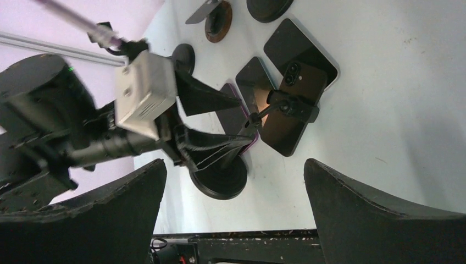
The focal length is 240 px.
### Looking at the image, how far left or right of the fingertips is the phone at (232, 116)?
left 0.5 centimeters

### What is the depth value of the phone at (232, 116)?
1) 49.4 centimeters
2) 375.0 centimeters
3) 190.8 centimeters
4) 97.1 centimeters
1) 49.4 centimeters

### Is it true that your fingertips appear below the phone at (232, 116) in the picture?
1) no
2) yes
2) yes

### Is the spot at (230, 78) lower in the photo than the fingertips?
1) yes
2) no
2) no

